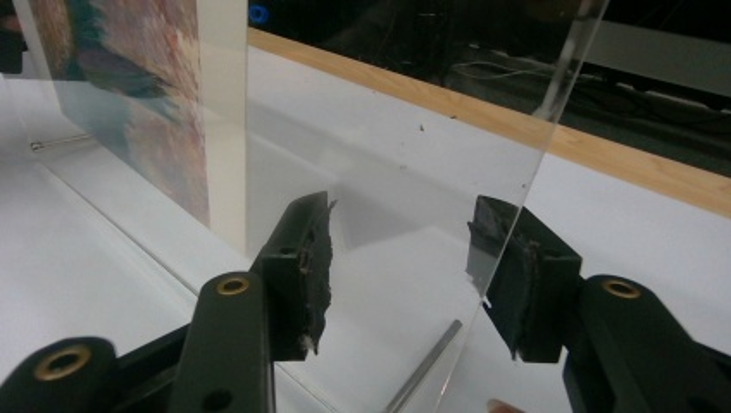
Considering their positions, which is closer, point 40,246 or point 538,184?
point 40,246

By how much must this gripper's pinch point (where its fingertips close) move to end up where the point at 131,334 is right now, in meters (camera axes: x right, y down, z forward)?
(-0.126, 0.058, 0.074)

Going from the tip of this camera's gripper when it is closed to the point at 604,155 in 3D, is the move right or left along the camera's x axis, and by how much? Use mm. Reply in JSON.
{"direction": "right", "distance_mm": 212}

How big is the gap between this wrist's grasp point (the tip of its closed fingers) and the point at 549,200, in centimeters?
19.7

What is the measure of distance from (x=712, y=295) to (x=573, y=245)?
74 millimetres

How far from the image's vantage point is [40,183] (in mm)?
270

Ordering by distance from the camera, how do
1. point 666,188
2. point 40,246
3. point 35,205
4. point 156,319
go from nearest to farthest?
1. point 156,319
2. point 40,246
3. point 35,205
4. point 666,188

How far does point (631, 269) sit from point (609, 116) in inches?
68.78

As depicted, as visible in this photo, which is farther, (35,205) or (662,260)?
(35,205)

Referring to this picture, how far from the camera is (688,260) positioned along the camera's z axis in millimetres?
228

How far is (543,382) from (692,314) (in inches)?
3.96

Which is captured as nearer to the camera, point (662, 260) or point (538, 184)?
point (662, 260)

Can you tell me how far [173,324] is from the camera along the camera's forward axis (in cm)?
19.1

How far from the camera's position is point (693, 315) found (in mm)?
201

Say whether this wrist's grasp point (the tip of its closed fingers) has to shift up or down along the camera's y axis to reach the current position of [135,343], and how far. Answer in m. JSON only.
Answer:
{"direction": "down", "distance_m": 0.061}

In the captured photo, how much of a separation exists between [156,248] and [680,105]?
2215 mm

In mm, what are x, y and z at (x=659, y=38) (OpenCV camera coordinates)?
(1036, -590, 1308)

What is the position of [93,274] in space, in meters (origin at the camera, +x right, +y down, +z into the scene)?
(-0.155, 0.039, 0.213)

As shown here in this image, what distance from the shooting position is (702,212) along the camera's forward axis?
26.0 centimetres

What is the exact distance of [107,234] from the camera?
235 millimetres

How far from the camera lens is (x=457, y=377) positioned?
0.176 meters

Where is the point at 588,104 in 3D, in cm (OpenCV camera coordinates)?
(103.0, -47.0, 171.4)

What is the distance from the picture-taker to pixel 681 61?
131.3 centimetres

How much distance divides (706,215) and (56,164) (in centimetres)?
47.7

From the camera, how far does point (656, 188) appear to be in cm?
31.2

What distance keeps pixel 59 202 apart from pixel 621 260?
0.369 metres

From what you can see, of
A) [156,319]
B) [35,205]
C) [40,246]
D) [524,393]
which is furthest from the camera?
[35,205]
